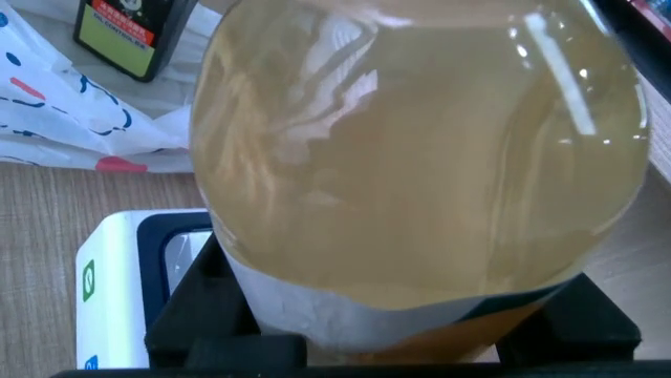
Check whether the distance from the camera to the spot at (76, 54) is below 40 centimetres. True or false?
True
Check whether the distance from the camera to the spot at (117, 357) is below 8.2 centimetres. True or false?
False
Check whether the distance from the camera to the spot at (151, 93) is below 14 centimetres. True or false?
False
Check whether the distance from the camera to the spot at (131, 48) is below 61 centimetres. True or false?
True
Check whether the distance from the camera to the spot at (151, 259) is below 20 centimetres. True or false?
True
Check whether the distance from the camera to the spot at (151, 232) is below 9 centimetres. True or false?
False
